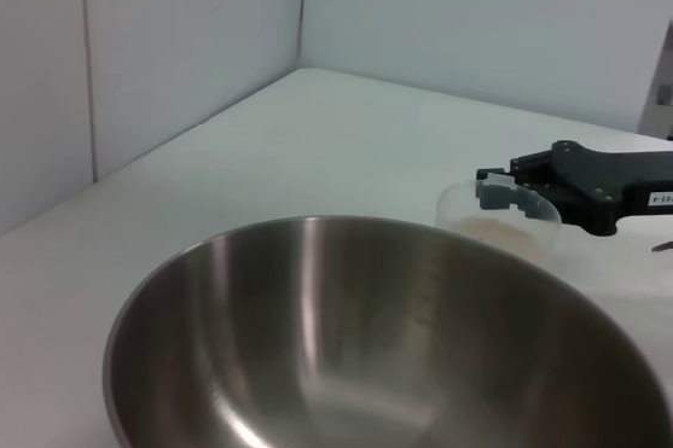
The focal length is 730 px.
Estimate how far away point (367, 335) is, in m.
0.404
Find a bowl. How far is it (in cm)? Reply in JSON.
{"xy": [317, 344], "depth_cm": 40.3}
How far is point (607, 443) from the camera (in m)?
0.315
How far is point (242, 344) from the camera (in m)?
0.383
